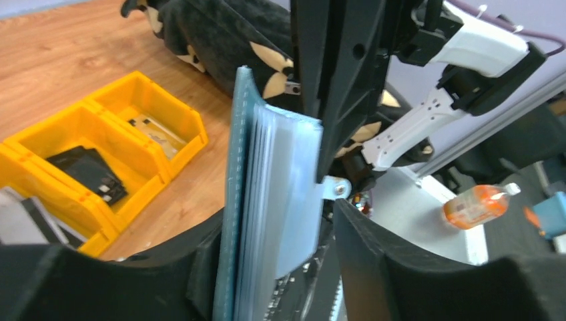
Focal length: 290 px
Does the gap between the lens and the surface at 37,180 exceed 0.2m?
yes

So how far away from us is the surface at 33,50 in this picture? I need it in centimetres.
around 53.7cm

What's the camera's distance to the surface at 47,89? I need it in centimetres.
around 50.9cm

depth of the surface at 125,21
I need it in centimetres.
around 69.9cm

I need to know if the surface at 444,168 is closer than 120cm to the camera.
no

